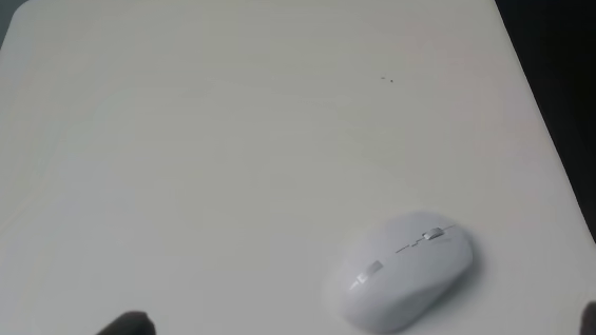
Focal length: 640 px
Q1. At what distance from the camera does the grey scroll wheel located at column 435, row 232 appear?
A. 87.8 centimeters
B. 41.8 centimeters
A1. B

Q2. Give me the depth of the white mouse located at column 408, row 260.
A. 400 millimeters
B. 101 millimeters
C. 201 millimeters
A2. A

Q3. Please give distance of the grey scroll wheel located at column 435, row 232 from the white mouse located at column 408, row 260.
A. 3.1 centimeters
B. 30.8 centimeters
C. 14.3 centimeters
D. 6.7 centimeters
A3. A

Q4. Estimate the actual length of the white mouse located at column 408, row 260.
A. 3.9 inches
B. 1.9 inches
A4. A

